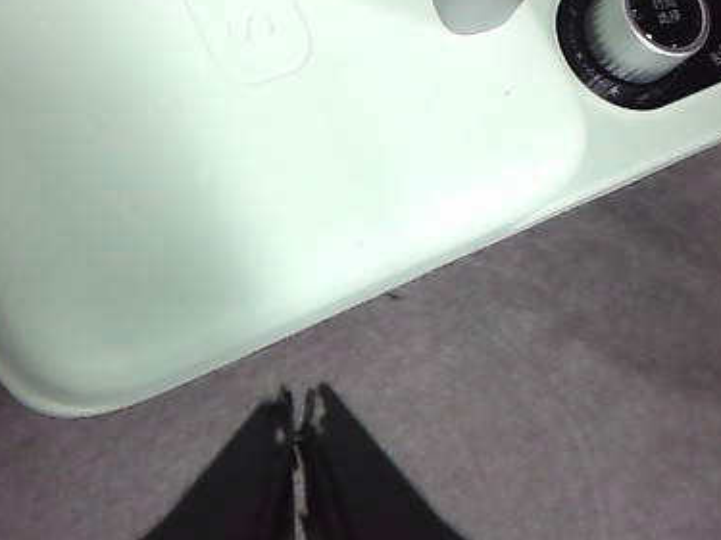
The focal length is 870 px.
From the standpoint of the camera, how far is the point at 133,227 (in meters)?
0.195

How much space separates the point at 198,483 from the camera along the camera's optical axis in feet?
0.312

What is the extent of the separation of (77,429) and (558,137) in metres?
0.165

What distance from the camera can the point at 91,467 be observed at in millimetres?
266

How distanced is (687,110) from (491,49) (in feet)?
0.316

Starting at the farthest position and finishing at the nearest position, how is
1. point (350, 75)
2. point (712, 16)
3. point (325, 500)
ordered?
point (712, 16) > point (350, 75) > point (325, 500)

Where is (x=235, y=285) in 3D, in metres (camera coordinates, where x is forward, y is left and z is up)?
(0.199, 0.029, -0.004)

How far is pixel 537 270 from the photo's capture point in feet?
1.083

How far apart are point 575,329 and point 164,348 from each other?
18.3 centimetres

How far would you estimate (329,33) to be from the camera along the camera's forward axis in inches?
8.61

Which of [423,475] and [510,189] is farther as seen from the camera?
[423,475]

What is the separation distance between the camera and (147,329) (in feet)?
0.631

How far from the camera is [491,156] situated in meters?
0.225

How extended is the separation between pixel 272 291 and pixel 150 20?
0.072 meters

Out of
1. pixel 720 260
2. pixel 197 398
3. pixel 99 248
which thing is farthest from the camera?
pixel 720 260

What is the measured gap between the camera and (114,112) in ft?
0.650

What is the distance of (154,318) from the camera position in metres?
0.193

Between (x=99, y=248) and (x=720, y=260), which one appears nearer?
(x=99, y=248)

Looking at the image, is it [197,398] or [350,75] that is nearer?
[350,75]

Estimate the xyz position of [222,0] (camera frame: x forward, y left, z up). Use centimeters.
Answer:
(21.2, 3.4, 6.7)

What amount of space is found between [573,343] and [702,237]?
0.076 metres

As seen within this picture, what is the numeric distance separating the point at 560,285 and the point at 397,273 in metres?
0.132

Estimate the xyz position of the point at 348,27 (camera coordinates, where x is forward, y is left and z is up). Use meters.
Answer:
(0.220, 0.003, 0.062)
